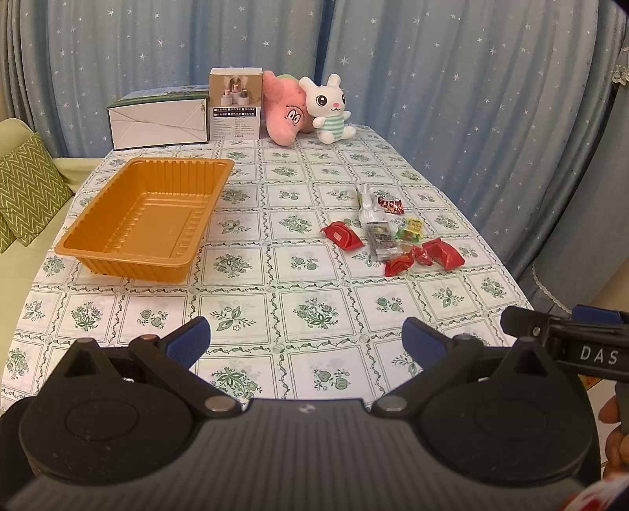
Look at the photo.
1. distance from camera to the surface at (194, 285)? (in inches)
14.3 inches
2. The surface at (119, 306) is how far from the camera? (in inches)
12.5 inches
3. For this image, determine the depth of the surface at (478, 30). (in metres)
0.646 metres
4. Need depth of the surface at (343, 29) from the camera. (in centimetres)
70.8 centimetres
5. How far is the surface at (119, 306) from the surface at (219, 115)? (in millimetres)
540 millimetres
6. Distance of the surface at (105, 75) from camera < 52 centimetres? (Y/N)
N
